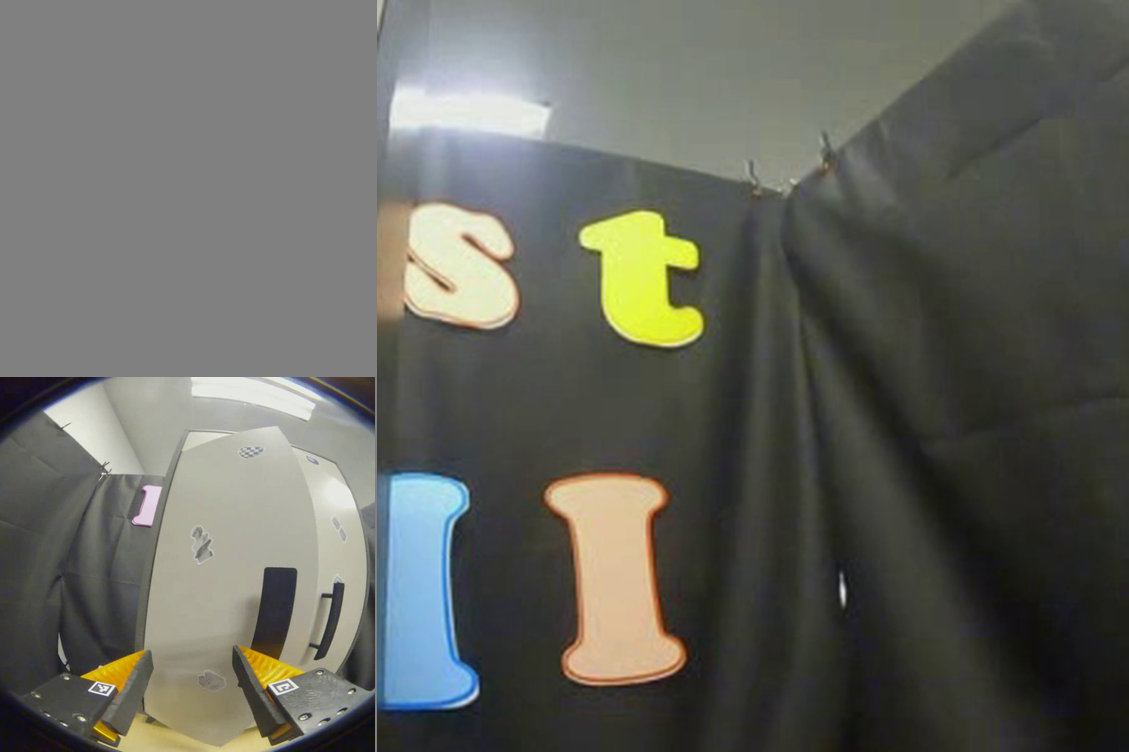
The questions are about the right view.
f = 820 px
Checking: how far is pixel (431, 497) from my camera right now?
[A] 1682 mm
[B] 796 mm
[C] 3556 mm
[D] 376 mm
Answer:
B
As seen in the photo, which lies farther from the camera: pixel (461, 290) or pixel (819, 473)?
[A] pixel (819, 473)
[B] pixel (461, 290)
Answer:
A
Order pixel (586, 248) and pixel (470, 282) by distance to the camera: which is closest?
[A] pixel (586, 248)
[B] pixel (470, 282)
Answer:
B
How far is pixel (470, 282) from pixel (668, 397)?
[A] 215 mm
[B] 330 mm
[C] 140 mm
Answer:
B
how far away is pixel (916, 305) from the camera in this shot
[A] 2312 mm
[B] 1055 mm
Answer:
B
